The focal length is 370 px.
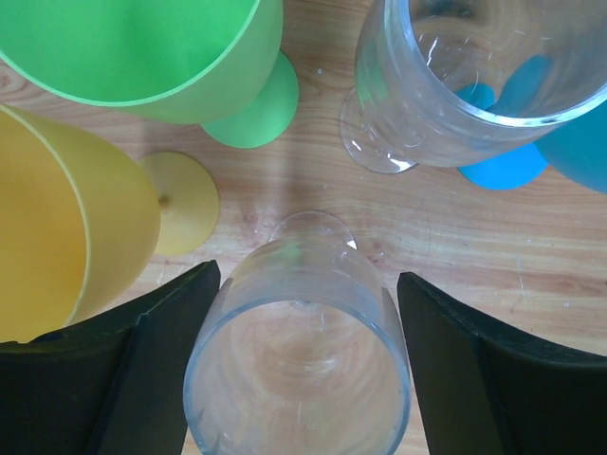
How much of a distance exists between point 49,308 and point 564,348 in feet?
0.582

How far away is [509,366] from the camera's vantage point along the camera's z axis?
0.219 feet

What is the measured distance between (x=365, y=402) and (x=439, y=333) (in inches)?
1.71

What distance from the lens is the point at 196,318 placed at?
0.405 ft

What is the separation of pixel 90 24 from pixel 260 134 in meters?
0.128

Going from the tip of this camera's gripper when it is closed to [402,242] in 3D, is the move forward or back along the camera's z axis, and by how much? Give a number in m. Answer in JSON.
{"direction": "forward", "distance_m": 0.116}

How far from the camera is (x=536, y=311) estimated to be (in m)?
0.269

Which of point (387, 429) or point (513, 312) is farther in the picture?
point (513, 312)

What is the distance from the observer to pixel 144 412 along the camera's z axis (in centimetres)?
8.7

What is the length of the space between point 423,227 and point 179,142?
0.602 ft

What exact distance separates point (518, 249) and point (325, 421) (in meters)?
0.204

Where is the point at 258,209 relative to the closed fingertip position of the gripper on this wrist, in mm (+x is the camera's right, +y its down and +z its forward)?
(-36, -34, 117)

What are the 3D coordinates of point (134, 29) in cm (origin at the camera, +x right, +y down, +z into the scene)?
(-7.8, -9.0, 16.4)

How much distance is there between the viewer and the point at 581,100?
8.6cm

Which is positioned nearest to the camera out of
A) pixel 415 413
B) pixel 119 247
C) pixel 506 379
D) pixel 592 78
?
pixel 506 379

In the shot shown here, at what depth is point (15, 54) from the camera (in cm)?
10.0

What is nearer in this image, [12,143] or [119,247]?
[119,247]

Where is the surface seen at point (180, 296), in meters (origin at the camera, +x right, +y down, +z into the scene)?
(-0.038, 0.019, 0.109)

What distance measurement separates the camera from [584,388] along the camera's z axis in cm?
4.9

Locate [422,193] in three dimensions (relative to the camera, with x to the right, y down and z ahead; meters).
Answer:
(0.080, -0.026, 0.261)

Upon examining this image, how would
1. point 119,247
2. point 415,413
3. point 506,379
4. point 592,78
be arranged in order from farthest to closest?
point 415,413, point 119,247, point 592,78, point 506,379

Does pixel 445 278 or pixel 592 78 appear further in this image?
pixel 445 278

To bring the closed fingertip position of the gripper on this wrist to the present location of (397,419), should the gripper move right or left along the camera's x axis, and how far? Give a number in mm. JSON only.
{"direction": "right", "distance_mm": 26}

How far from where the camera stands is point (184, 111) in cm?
12.1

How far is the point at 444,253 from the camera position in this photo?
0.266m

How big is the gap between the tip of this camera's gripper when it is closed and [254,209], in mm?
128
